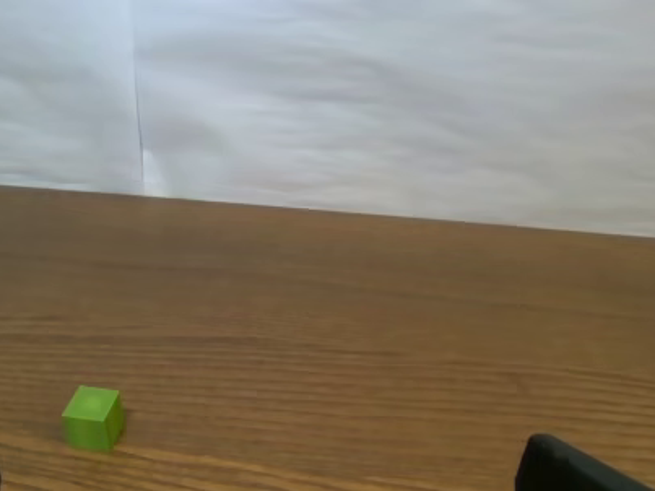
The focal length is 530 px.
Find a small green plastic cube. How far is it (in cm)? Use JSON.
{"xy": [91, 415], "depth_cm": 30.5}
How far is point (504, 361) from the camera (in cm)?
39.8
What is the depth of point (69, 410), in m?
0.309
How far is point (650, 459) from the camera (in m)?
0.321
